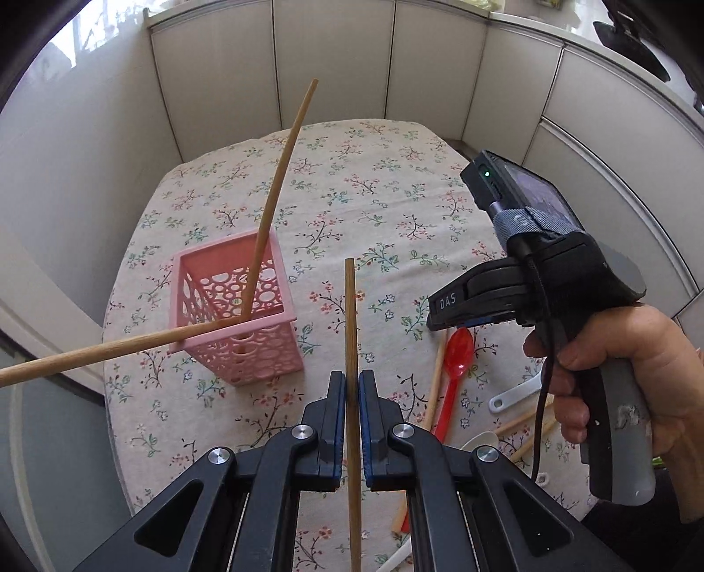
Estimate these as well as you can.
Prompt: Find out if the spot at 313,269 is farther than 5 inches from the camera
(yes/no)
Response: Yes.

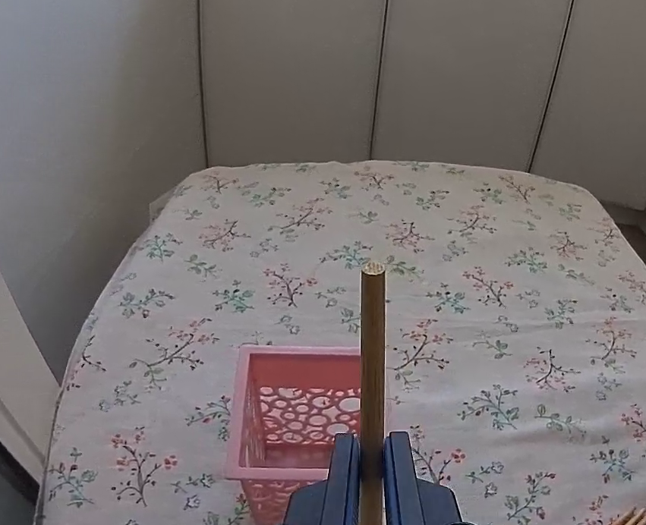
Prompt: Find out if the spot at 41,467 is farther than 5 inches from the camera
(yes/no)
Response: Yes.

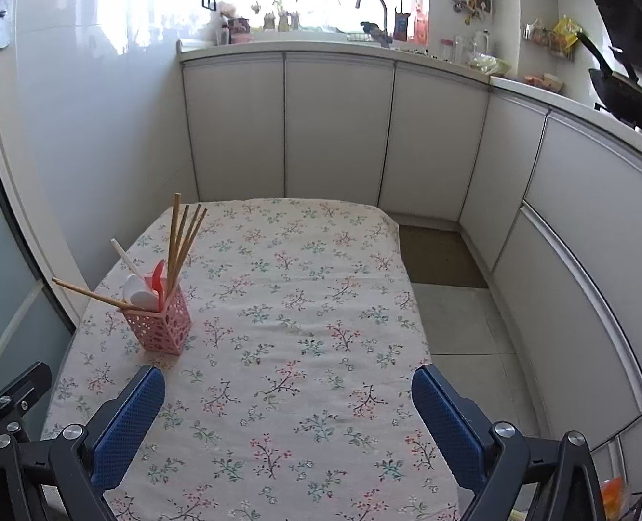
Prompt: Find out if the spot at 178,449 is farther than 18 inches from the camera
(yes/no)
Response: No.

